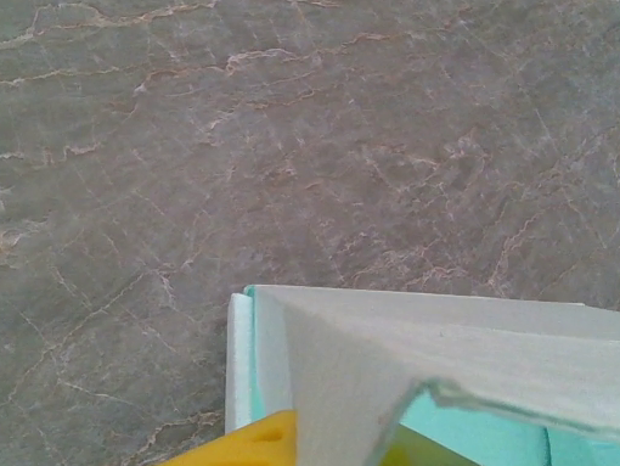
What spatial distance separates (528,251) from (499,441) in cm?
10.9

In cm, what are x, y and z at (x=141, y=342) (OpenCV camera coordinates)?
(-6.8, 4.4, 19.0)

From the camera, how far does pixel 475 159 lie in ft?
0.942

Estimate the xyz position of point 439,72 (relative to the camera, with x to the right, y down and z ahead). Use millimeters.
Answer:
(81, -101, 304)

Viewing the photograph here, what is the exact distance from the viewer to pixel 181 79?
24.0 centimetres

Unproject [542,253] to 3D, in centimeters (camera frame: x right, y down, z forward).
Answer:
(13.5, 1.2, 27.9)

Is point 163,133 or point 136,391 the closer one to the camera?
point 136,391

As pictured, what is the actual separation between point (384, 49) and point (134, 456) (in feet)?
0.838

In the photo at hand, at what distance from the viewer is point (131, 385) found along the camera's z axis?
0.183m

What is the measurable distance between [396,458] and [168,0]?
0.847 ft

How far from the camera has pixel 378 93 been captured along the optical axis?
0.280m

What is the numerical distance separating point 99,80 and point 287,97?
0.307 ft

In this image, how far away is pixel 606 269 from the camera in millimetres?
291

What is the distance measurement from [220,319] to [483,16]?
0.922ft

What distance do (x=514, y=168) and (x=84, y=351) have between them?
0.256 meters

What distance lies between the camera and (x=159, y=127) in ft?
0.744

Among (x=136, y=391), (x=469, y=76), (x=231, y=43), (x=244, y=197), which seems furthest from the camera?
(x=469, y=76)

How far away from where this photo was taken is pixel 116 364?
184 mm

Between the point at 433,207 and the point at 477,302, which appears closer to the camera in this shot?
the point at 477,302

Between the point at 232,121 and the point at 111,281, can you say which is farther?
the point at 232,121

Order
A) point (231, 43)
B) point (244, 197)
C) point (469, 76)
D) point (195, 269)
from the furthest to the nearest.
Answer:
point (469, 76)
point (231, 43)
point (244, 197)
point (195, 269)

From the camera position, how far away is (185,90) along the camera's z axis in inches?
9.40

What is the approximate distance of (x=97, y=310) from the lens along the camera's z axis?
189 mm
